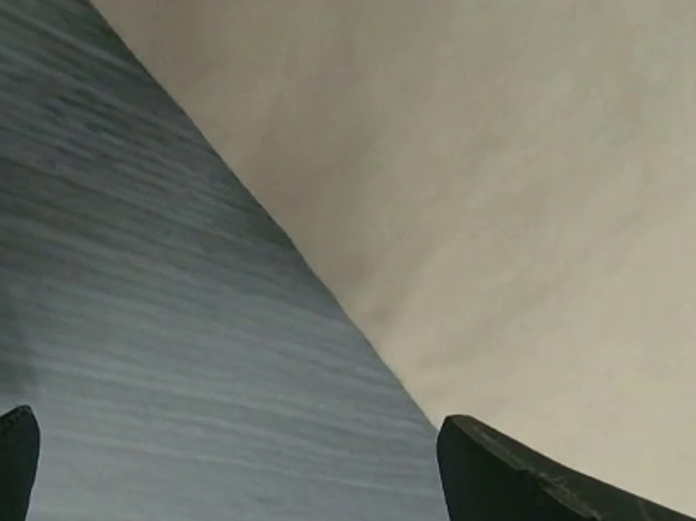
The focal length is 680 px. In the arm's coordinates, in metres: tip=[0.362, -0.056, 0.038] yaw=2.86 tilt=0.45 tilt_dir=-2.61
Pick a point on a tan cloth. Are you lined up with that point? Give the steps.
Tan cloth: at (522, 137)
Where the gripper would land: (213, 367)
Error right in the image ≈ 0.076 m
Error up in the image ≈ 0.052 m
Image right, in the arm's axes = (cos(yaw), sin(yaw)) = (cos(2.86), sin(2.86)) = (-0.961, 0.278)
Image up, in the arm's axes = (-sin(yaw), cos(yaw)) = (-0.278, -0.961)
Move = error right × image right + error up × image up = 0.076 × (-0.961, 0.278) + 0.052 × (-0.278, -0.961) = (-0.087, -0.029) m
New position = tip + move = (0.362, -0.056) + (-0.087, -0.029) = (0.275, -0.085) m
Length of the move = √((-0.087)² + (-0.029)²) = 0.092 m
Lined up (within 0.02 m)? 0.092 ≥ 0.02, so no
